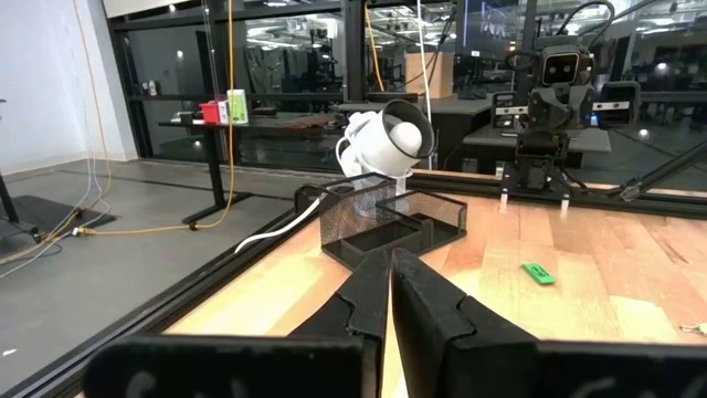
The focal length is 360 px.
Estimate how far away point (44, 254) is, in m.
2.35
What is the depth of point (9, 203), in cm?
259.9
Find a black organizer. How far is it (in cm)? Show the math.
Location: (373, 220)
Edges: (321, 230), (456, 200)
Span in pixels = √((456 - 321)² + (230 - 200)²) = 138 px
Actual span ≈ 21.8 cm
Distance from the camera = focal length · actual span / span in pixels = 360 · 21.8 / 138 = 56.9 cm
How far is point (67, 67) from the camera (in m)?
3.79
